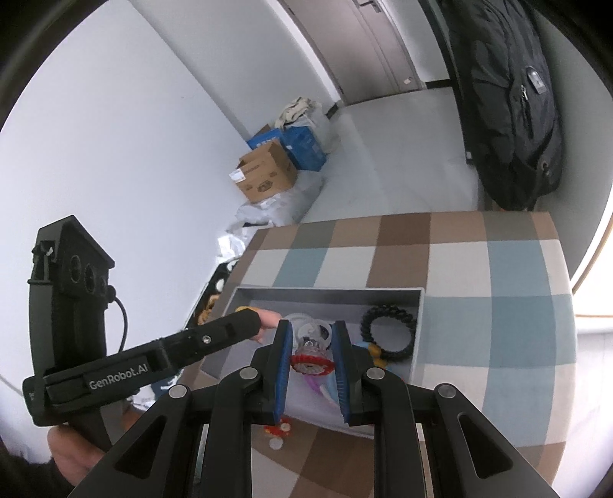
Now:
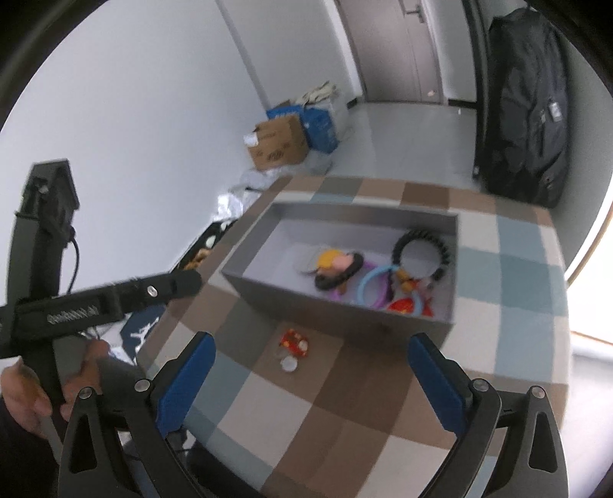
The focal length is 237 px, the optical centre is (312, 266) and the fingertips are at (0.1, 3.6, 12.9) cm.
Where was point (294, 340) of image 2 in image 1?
[277, 425]
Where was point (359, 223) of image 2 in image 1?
[324, 302]
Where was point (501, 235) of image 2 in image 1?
[493, 269]
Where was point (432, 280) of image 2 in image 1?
[401, 360]
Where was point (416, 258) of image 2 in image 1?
[389, 324]
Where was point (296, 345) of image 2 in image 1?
[279, 428]
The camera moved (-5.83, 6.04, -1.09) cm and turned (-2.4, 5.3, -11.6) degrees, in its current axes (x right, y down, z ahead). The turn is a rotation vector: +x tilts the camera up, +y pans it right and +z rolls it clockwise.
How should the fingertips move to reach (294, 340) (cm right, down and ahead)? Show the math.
Same point in image 1: (277, 425)
Lens distortion: too large to triangulate
Depth ~ 18.1 cm
Right of the camera ~ -1.4 cm
Down from the camera ~ 5.9 cm
Offset = (right, down, depth) - fingertips = (-1.4, 5.9, 18.1) - (0.1, 3.6, 12.9) = (-1.5, 2.3, 5.2) cm
Between the fingers? no
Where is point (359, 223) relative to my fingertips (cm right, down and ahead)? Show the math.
Same point in image 1: (324, 302)
Lens distortion: small
With the camera's turn undone = (324, 302) rotated by (2.4, -5.3, 11.6) degrees = (296, 291)
Shift in y = 291 - 223 = 68 px
Pixels from centre = 291 - 266 = 25 px
Depth = (focal length * move down - pixels from centre * move ahead) / shift = (237 * 6.04 - 25 * (-1.09)) / 68 = (1431.48 - (-27.25)) / 68 = 1458.73 / 68 = 21.5 cm
Right of the camera ~ 4.4 cm
Down from the camera ~ -4.0 cm
Offset = (right, down, depth) - fingertips = (4.4, -4.0, 21.5) - (0.1, 3.6, 12.9) = (4.3, -7.6, 8.6) cm
Between the fingers? no
